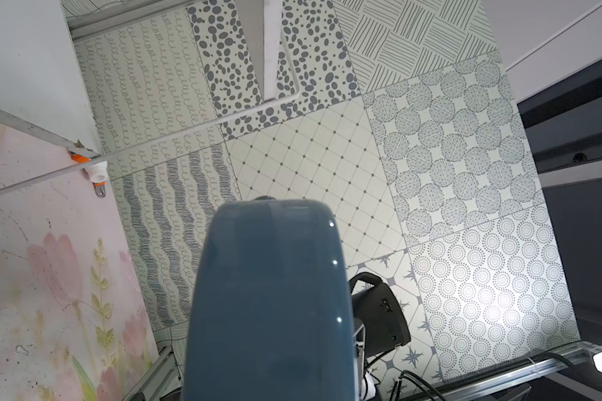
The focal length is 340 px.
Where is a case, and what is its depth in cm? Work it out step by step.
Position in the image: (269, 354)
Endpoints: (185, 368), (355, 368)
Size in the image = 355 − 185 = 170 px
Physical size ≈ 3.7 cm
Depth = focal length × physical size ÷ size in the image = 340 × 3.7 ÷ 170 = 7.4 cm
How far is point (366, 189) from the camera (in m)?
0.79
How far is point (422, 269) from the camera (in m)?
0.79
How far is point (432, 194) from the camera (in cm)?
79.1
